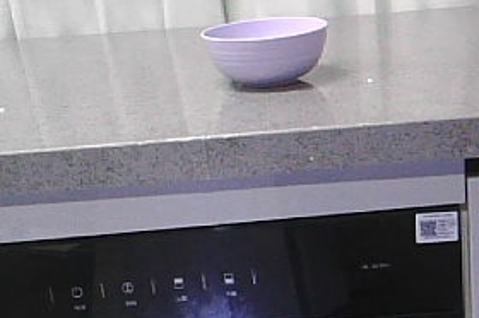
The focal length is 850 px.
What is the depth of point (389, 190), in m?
0.77
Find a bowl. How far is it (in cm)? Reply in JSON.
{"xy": [260, 50], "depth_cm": 84.1}
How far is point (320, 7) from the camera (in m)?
1.33
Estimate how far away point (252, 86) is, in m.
0.89
